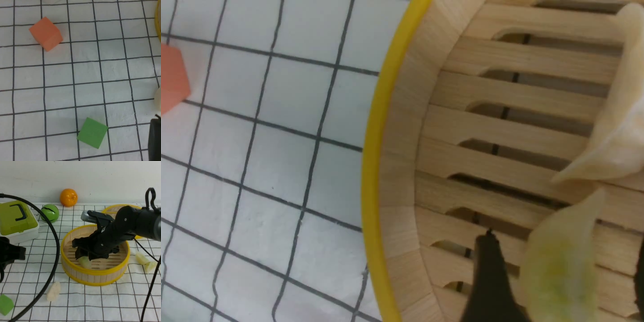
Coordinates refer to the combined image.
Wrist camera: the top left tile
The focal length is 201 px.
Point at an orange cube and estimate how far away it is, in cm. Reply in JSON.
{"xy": [45, 33], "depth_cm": 33.1}
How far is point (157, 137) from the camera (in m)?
0.092
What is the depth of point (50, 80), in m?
0.344
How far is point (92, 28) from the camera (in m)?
0.382
